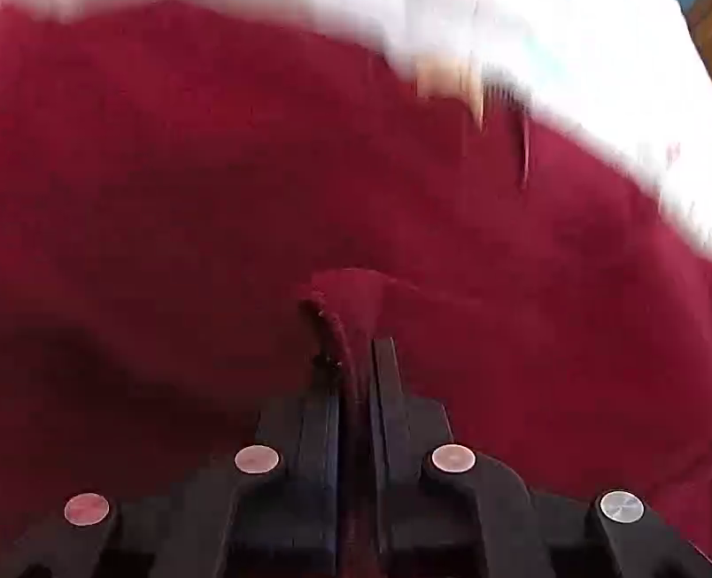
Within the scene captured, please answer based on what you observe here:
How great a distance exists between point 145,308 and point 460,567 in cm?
11.4

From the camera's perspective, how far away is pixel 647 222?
11.62 inches

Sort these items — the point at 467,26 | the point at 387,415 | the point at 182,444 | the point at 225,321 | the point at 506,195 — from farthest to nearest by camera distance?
the point at 467,26
the point at 506,195
the point at 225,321
the point at 182,444
the point at 387,415

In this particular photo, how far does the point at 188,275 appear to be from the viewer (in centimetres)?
15.7

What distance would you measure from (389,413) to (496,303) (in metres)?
0.14

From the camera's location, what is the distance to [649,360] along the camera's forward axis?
23.5cm

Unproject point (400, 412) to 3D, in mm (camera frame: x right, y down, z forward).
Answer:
(7, 21, 89)

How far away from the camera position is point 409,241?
0.21 metres

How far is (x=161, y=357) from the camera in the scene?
143 mm

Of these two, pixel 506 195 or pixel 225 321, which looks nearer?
pixel 225 321

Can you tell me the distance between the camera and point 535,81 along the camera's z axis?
0.33 m

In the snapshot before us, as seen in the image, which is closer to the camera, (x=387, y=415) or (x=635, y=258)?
(x=387, y=415)

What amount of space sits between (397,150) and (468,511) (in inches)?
7.36

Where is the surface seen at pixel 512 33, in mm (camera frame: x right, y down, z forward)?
(116, -184, 354)

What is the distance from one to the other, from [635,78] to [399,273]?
370 millimetres

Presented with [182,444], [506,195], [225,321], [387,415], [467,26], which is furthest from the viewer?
[467,26]

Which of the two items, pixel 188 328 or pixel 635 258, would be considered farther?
pixel 635 258

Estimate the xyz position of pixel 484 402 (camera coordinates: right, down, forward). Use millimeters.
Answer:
(47, 42, 192)

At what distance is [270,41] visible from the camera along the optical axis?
222 millimetres

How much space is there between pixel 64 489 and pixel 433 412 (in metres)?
0.10

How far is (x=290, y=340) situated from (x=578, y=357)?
134 mm

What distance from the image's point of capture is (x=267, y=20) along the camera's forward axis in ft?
0.74

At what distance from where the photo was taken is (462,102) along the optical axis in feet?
0.88
